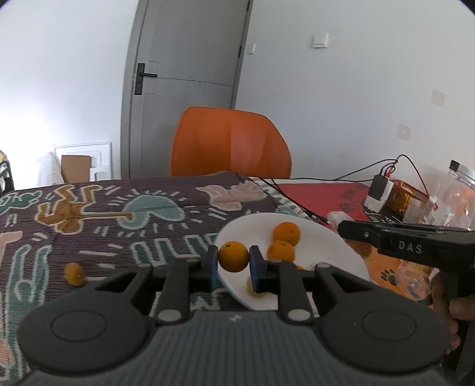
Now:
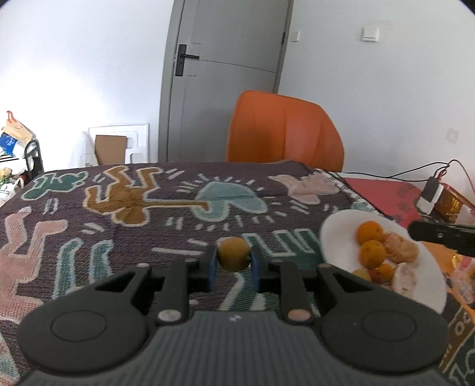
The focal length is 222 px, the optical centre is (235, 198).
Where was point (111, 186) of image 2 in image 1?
[58, 202]
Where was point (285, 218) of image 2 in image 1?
[200, 224]
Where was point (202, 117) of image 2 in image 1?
[161, 134]
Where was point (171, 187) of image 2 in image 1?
[105, 201]
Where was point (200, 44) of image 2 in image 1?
[158, 63]
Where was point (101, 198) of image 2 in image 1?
[49, 212]
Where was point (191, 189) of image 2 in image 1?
[120, 203]
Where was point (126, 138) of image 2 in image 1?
[90, 158]
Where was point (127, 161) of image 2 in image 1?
[90, 179]
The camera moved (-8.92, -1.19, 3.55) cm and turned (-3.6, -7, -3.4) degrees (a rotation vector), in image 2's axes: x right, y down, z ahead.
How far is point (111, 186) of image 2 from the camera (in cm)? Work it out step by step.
Match in image 1: (58, 202)
Lens distortion: too large to triangulate
Estimated depth: about 31.8 cm
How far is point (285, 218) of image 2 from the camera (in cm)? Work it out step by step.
Match in image 1: (200, 224)
Lens distortion: small
Without the rotation = (200, 224) rotated by (3.6, 7, 3.4) degrees = (226, 208)
Disparity in x = 226 - 285 = -59 px
Pixels from centre = 226 - 235 = -9 px
Depth = (focal length * move right - pixels from centre * move ahead) / disparity = (222 * (-8.92) - (-9) * 3.55) / (-59) = (-1980.24 - (-31.95)) / (-59) = -1948.29 / (-59) = 33.0 cm
